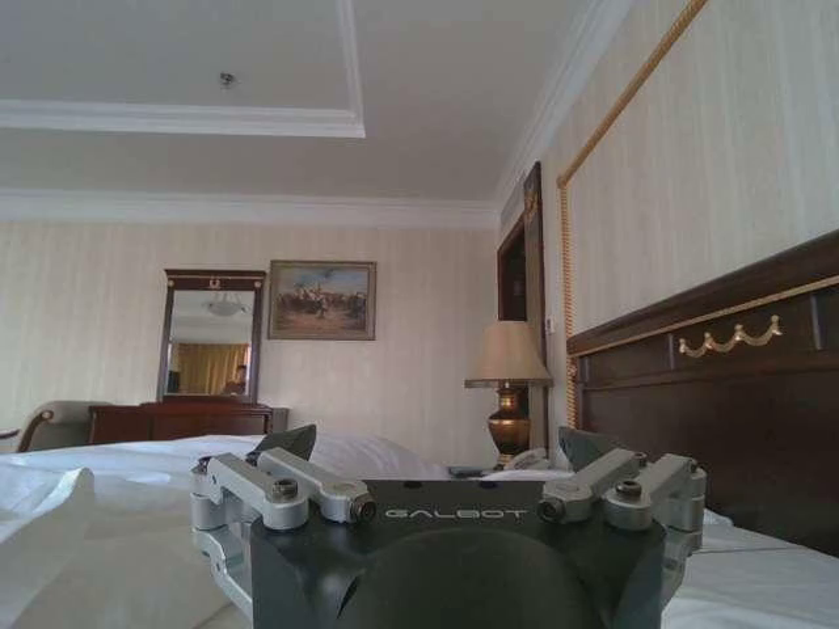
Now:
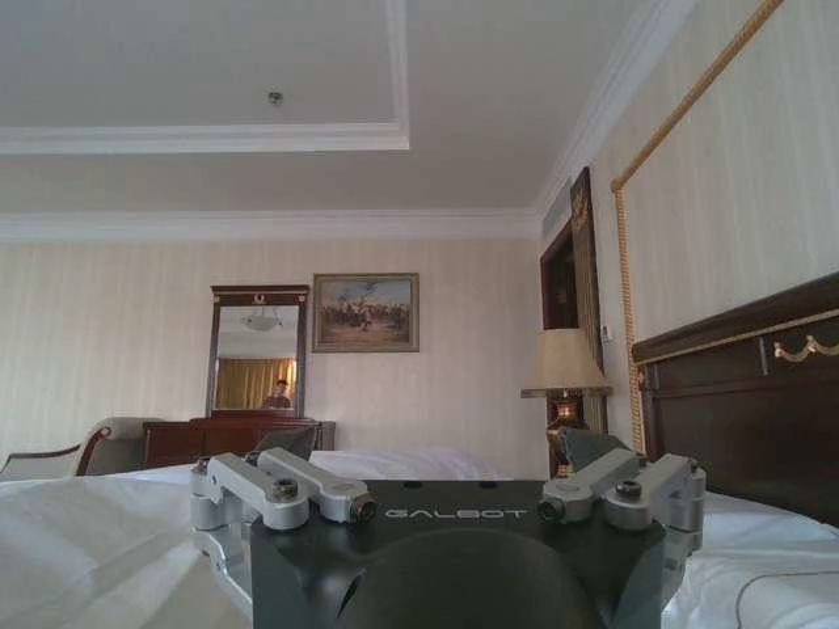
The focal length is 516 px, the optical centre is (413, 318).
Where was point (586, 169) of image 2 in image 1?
[538, 164]
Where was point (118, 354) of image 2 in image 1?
[66, 336]
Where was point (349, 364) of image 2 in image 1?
[304, 352]
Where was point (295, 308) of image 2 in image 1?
[251, 294]
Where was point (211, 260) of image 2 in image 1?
[166, 242]
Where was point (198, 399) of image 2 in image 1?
[149, 383]
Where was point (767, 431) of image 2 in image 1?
[673, 423]
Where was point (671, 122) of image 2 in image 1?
[609, 121]
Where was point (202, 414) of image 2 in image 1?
[153, 399]
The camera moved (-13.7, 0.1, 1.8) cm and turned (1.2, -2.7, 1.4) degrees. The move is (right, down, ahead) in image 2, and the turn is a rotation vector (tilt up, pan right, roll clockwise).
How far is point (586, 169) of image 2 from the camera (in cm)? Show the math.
Same point in image 1: (538, 164)
Lens distortion: small
With the camera's turn undone = (538, 164) rotated by (-1.2, 2.7, -1.4) degrees = (559, 171)
Shift in x = 559 - 586 = -27 px
Pixels from centre = 559 - 413 = 146 px
Depth = (focal length * move right - pixels from centre * move ahead) / shift = (516 * (-13.7) - 146 * 1.8) / (-27) = (-7069.2 - 262.8) / (-27) = -7332 / (-27) = 271.6 cm
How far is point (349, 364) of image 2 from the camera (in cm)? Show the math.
Same point in image 1: (304, 352)
Lens distortion: small
With the camera's turn undone = (304, 352) rotated by (-1.2, 2.7, -1.4) degrees = (330, 365)
Shift in x = 330 - 349 = -19 px
Pixels from centre = 330 - 413 = -83 px
Depth = (focal length * move right - pixels from centre * move ahead) / shift = (516 * (-13.7) - (-83) * 1.8) / (-19) = (-7069.2 - (-149.4)) / (-19) = -6919.8 / (-19) = 364.2 cm
